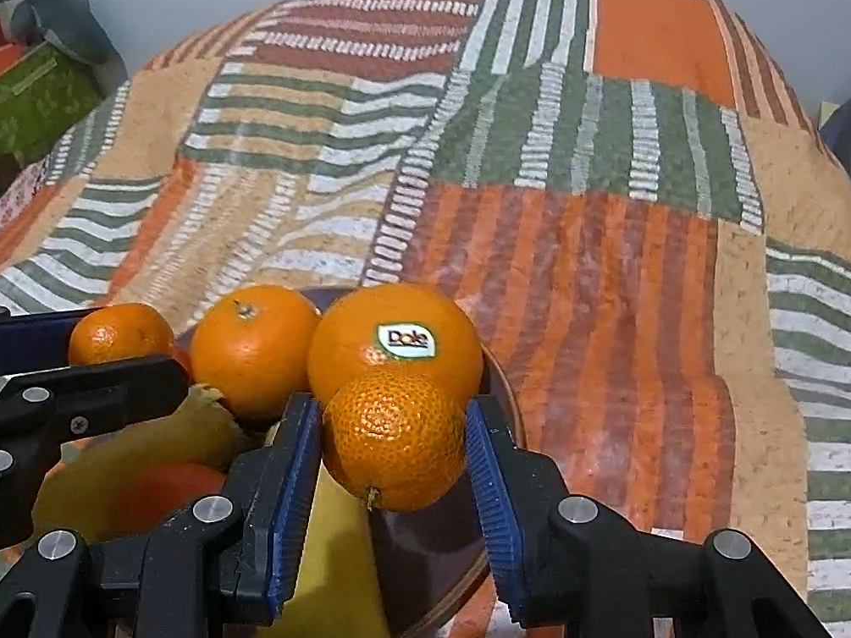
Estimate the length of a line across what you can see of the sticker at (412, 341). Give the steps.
True span ≈ 2.0 cm
Opposite edges: (378, 341), (436, 341)
Span in pixels = 436 − 378 = 58 px
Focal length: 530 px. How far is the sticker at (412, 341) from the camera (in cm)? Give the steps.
Depth = focal length × true span ÷ span in pixels = 530 × 2.0 ÷ 58 = 18.3 cm
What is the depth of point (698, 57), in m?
0.331
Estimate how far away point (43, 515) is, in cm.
14.4
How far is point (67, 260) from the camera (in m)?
0.365
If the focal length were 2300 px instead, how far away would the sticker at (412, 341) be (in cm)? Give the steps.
Depth = focal length × true span ÷ span in pixels = 2300 × 2.0 ÷ 58 = 79.3 cm
